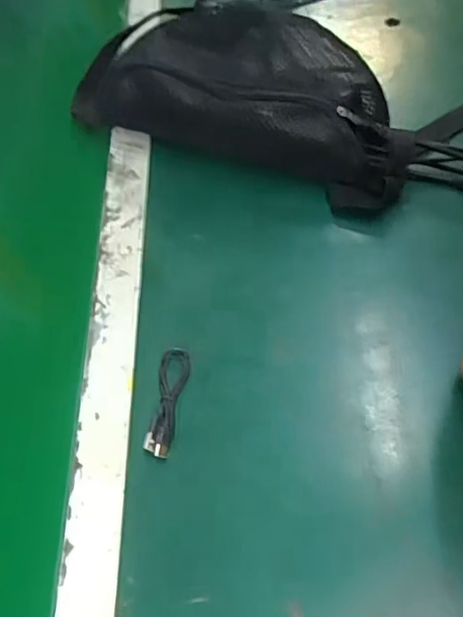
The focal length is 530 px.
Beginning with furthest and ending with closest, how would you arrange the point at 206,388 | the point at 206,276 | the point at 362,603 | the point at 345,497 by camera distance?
the point at 206,276 → the point at 206,388 → the point at 345,497 → the point at 362,603

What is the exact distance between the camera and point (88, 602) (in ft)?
1.174

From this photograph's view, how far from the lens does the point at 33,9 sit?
0.736 meters

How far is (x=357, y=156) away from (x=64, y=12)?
0.518 meters

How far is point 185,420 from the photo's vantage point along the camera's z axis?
0.404 metres

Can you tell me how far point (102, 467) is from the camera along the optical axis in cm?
39.7

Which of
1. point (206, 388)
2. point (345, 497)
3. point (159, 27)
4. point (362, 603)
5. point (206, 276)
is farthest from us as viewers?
point (159, 27)

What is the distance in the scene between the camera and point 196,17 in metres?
0.512

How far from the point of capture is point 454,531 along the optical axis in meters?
0.339

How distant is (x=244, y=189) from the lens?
0.471 metres

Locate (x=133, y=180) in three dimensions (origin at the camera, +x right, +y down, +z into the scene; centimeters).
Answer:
(-9.1, -12.1, 51.5)

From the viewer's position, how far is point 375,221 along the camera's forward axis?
44.1 centimetres

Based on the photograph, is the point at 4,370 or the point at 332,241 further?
the point at 4,370

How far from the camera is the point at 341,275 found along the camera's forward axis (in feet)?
1.420

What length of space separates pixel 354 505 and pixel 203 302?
19.9cm

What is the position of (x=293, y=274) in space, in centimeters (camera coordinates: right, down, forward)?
(5.2, -2.8, 43.9)

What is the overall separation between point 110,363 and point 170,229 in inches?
5.44

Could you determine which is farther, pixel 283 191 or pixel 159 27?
pixel 159 27

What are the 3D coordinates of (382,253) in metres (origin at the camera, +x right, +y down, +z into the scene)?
(0.126, -0.046, 0.432)

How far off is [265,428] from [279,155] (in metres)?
0.227

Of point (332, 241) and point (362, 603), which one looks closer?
point (362, 603)

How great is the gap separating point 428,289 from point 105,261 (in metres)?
0.276

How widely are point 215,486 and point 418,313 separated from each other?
0.203 metres
